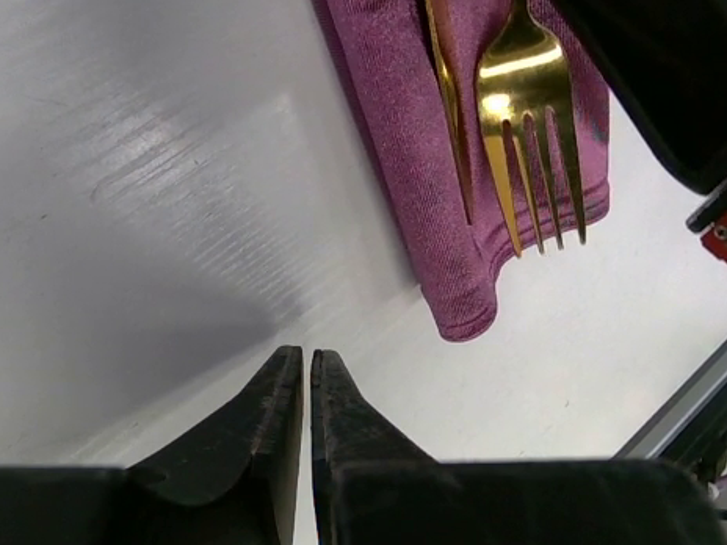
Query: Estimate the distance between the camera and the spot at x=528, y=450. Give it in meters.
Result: From where the picture was taken, the spot at x=528, y=450 is about 0.270 meters away.
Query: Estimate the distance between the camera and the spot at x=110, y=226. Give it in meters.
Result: From where the picture was taken, the spot at x=110, y=226 is about 0.121 meters away.
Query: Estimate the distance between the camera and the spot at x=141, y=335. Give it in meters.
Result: From where the picture was taken, the spot at x=141, y=335 is about 0.134 meters away.
